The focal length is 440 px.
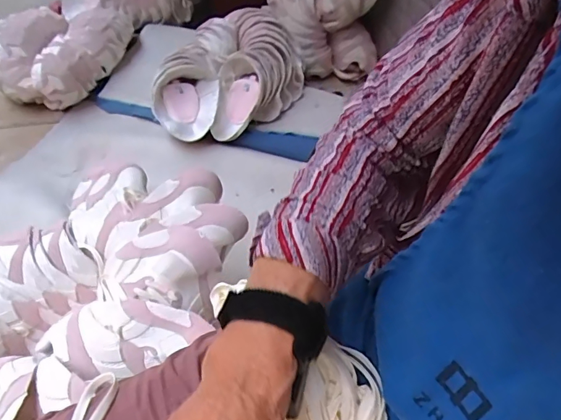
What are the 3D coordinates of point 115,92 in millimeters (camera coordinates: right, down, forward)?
(-493, -349, 1292)

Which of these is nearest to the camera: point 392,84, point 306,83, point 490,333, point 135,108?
point 490,333

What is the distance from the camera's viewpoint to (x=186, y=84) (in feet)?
3.624

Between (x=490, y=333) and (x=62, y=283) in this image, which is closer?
(x=490, y=333)

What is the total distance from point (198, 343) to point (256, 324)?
181 mm

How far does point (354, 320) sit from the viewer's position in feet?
1.198

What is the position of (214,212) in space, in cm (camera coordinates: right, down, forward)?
(-10.1, 0.4, 66.4)

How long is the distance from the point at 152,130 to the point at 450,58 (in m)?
1.008

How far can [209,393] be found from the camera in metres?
0.240

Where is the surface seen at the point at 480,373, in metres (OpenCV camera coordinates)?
(0.105, 0.086, 0.239)

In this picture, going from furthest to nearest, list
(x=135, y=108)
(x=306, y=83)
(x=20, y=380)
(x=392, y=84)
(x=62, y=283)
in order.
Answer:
(x=306, y=83) > (x=135, y=108) > (x=62, y=283) > (x=20, y=380) > (x=392, y=84)

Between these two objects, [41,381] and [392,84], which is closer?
[392,84]

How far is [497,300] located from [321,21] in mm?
1162

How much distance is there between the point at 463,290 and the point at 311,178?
118 mm

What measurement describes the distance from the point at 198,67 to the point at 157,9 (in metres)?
0.505

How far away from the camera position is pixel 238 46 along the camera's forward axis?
115.6 centimetres

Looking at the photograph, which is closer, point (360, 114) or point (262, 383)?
point (262, 383)

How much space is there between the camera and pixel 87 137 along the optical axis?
1.101m

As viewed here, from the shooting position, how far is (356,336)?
14.20 inches

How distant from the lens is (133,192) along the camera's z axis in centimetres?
73.5

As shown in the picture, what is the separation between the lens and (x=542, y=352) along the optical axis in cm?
21.5

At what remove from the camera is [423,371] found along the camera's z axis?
26.2 cm

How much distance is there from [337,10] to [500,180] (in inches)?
44.17
